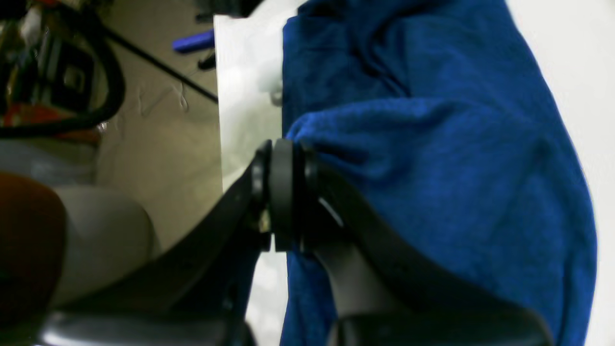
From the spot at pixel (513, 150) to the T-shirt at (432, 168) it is 4.1 centimeters.
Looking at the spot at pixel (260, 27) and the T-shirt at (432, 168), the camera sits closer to the T-shirt at (432, 168).
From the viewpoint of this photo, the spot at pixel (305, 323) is 15.7 centimeters away.
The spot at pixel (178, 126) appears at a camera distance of 125.7 centimeters.
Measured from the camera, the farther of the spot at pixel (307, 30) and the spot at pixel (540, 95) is the spot at pixel (307, 30).
